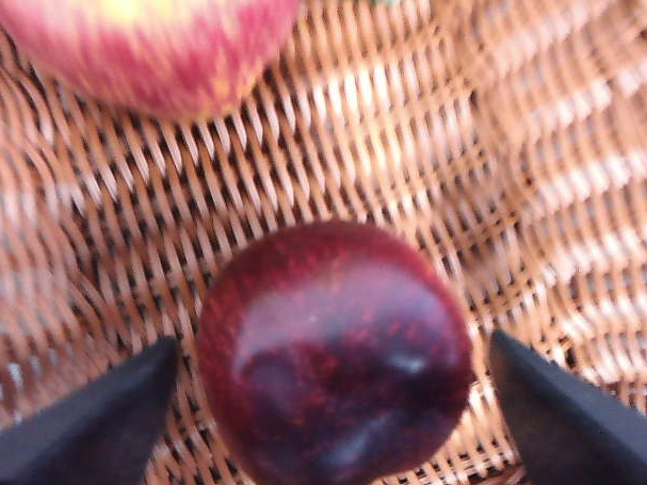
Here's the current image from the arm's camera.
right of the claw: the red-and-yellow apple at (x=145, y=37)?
No

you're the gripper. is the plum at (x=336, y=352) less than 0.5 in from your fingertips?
No

